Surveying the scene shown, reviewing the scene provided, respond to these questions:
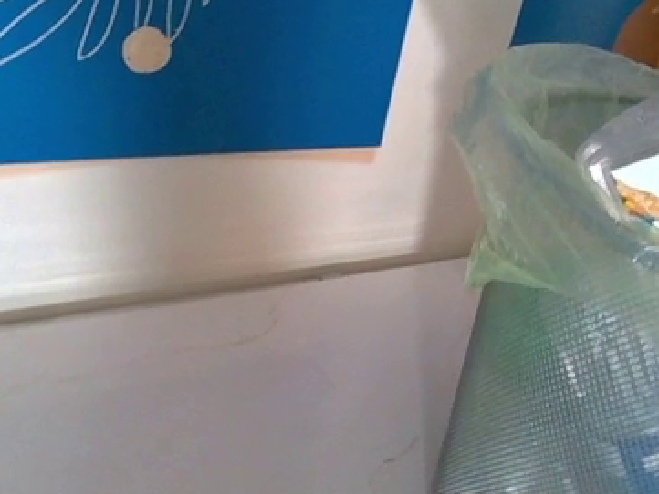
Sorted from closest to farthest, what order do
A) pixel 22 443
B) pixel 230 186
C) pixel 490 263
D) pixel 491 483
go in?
pixel 490 263
pixel 491 483
pixel 22 443
pixel 230 186

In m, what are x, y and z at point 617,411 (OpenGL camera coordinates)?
(0.129, -0.074, -0.309)

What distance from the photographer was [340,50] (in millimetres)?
630

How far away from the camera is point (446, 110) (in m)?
0.717

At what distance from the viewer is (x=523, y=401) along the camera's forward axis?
0.354 m

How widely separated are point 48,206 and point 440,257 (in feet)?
1.409

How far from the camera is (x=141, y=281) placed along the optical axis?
0.662 metres

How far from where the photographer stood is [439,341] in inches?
26.17

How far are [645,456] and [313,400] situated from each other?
30.4cm

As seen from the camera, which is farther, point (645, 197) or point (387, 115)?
point (387, 115)

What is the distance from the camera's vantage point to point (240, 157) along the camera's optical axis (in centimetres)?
64.3

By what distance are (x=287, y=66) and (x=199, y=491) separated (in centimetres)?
34.8

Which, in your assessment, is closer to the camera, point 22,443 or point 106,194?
point 22,443

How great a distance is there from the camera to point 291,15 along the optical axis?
0.595 m

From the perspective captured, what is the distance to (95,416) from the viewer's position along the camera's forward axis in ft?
1.712

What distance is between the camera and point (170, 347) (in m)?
0.600

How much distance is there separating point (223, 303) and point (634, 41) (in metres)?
0.529

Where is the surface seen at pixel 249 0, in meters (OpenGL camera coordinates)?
(-0.061, 0.189, -0.573)

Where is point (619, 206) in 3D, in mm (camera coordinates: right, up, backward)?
(113, 16, -275)

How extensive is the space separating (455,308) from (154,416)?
32.4 centimetres

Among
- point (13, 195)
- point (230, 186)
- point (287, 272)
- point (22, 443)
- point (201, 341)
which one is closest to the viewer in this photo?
point (22, 443)

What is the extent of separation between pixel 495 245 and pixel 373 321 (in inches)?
13.46

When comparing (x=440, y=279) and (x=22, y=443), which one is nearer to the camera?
(x=22, y=443)
